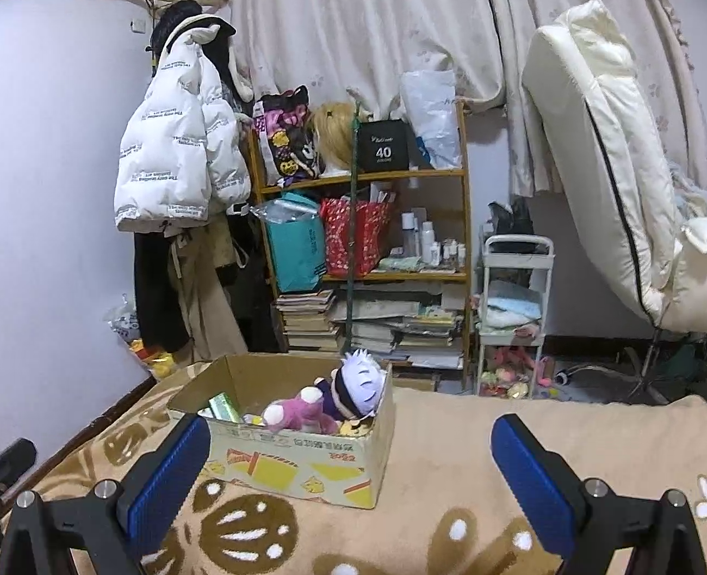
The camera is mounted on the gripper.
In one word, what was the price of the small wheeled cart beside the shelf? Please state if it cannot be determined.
Unknown

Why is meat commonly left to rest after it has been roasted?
Meat is rested after roasting so that it retains more of its juices when it is carved.

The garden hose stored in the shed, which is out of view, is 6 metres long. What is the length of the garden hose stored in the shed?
The garden hose stored in the shed is 6 metres long.

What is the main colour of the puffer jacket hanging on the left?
The puffer jacket hanging on the left is mainly white.

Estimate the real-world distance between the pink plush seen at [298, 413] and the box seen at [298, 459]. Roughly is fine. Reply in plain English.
The pink plush seen at [298, 413] and the box seen at [298, 459] sit about 0.05 m from each other.

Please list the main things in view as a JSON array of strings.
["cardboard box", "plush toys", "patterned blanket", "shelf", "hanging clothes", "bags", "bottles", "stacks of books and papers", "wheeled cart", "curtains", "cream padded item", "gripper fingers"]

